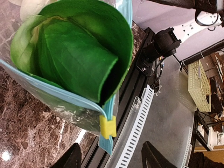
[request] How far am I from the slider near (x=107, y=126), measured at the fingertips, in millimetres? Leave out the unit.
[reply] 37
